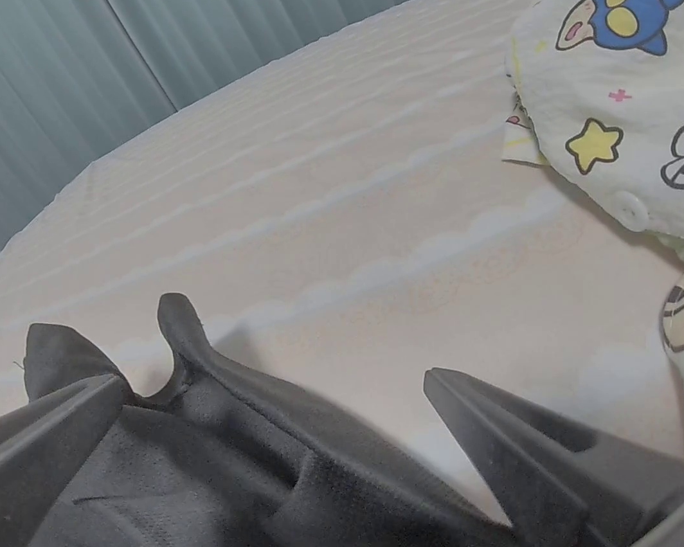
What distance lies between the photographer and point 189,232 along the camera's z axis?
24.3 centimetres

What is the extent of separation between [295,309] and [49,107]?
174.1 centimetres

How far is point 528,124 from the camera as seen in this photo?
16.8 cm

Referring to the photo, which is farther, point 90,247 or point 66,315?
point 90,247

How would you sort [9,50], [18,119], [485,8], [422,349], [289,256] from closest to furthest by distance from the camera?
[422,349], [289,256], [485,8], [9,50], [18,119]

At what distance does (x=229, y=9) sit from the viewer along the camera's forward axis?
0.948 metres

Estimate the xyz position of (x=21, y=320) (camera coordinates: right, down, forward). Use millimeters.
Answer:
(-316, 64, 241)

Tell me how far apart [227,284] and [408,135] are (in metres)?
0.161

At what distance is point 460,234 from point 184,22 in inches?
54.05

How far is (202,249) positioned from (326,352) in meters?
0.133

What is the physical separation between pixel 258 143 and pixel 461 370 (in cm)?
30.9

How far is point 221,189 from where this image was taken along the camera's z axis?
0.920ft

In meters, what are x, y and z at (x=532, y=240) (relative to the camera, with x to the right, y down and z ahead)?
(0.079, -0.011, 0.133)

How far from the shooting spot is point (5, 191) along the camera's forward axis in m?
1.246

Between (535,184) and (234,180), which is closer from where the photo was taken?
(535,184)

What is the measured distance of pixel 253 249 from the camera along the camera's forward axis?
0.197 meters

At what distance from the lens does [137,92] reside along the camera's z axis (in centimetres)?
108.3

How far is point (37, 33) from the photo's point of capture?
2.578 ft

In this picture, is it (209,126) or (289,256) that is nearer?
(289,256)

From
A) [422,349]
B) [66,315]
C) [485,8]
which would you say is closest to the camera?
[422,349]

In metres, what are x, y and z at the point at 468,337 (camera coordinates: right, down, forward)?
(0.045, 0.023, 0.118)

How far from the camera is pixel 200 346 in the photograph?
116mm

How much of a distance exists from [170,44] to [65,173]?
2.949ft
